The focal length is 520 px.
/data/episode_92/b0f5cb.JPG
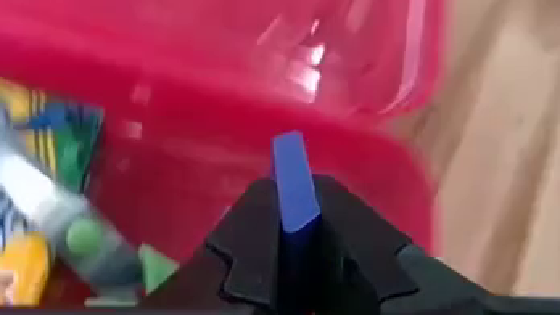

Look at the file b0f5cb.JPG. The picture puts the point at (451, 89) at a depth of 0.253 metres.
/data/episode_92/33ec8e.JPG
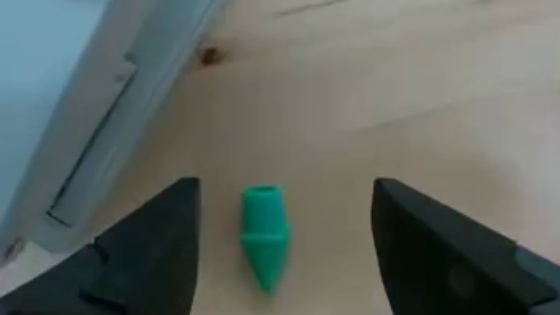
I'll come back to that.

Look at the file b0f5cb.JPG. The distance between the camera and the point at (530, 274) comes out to 0.230 metres.
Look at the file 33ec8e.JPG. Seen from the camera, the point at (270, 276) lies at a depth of 0.128 metres.
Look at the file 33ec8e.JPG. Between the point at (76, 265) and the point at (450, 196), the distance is 0.091 metres.
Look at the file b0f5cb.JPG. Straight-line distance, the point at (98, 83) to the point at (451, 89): 0.164 metres.
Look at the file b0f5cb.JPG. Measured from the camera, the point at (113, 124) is 0.189 metres away.
